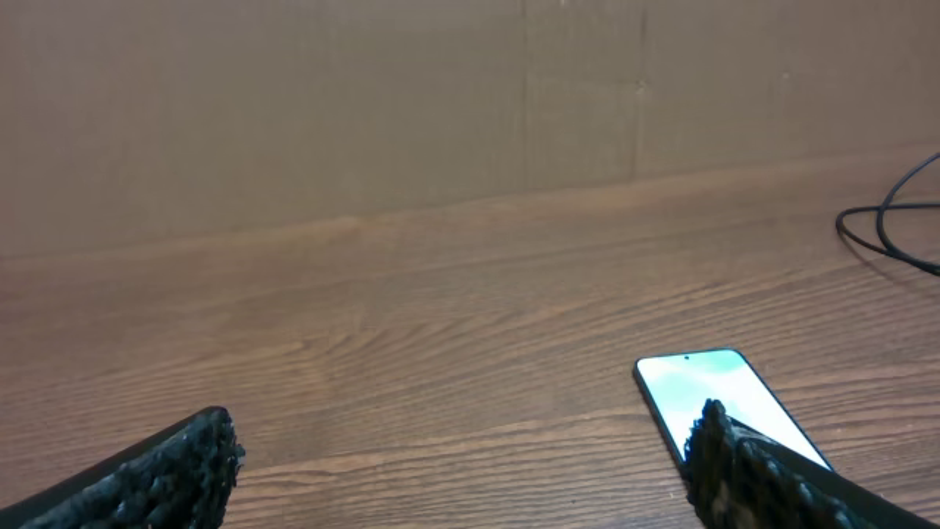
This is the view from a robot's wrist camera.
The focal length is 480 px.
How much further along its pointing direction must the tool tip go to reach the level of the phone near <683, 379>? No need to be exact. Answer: 179 mm
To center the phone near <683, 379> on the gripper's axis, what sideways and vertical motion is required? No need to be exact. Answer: 141 mm right, then 134 mm down
